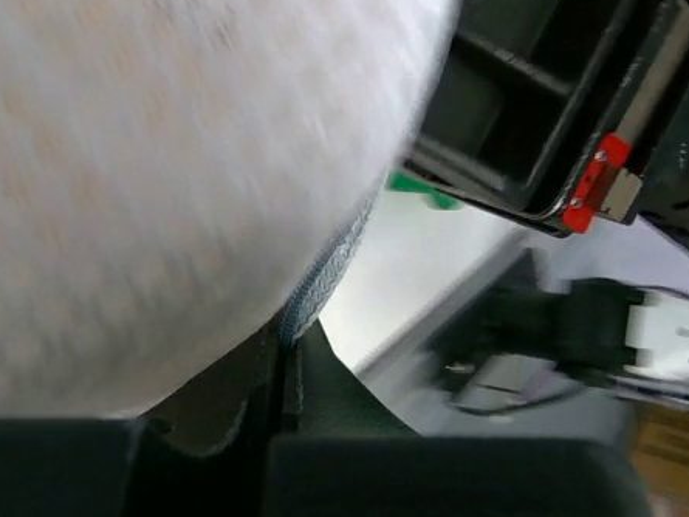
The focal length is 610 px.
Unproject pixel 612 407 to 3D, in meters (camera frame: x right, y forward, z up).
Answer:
(0.377, 0.876, -0.210)

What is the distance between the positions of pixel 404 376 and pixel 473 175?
41.4 centimetres

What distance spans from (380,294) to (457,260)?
11.6 cm

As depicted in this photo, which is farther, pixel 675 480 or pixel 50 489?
pixel 675 480

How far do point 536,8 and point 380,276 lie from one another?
14.56 inches

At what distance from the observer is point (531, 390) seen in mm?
688

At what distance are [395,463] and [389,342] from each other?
0.474 metres

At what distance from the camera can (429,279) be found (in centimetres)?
53.8

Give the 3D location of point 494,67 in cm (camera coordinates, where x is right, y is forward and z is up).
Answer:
(2.9, 11.8, 3.7)

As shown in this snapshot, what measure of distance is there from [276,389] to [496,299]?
0.515m

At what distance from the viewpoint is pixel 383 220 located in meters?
0.486

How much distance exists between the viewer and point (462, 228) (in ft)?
1.876

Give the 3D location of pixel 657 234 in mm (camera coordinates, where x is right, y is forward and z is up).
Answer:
(387, 767, 30)

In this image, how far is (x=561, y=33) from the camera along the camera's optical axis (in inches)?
4.78

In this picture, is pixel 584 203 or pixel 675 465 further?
pixel 675 465

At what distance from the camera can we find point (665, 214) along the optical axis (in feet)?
0.543

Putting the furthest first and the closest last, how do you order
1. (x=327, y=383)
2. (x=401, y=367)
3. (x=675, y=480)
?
(x=675, y=480) → (x=401, y=367) → (x=327, y=383)

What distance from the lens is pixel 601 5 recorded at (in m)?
0.117

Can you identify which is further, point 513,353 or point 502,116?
point 513,353

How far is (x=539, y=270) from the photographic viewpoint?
0.669 m

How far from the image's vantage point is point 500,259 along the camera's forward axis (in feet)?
2.024

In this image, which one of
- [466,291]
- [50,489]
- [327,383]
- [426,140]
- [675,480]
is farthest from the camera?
[675,480]
